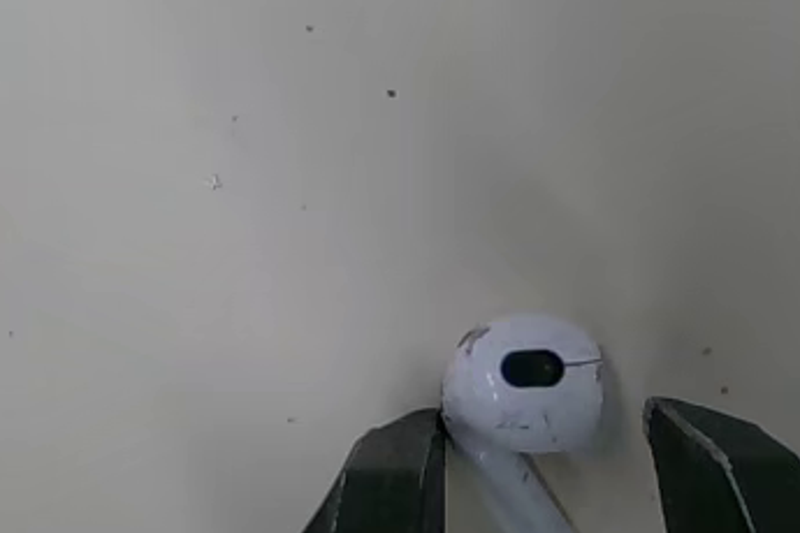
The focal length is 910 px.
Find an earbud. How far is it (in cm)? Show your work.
Location: (522, 385)
Edges: (457, 446), (583, 446)
Apparent span = 583 - 457 = 126 px
Actual span ≈ 1.4 cm
Depth = focal length × actual span / apparent span = 910 × 1.4 / 126 = 10.1 cm
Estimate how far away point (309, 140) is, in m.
0.097
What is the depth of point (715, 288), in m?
0.098
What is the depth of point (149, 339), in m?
0.103
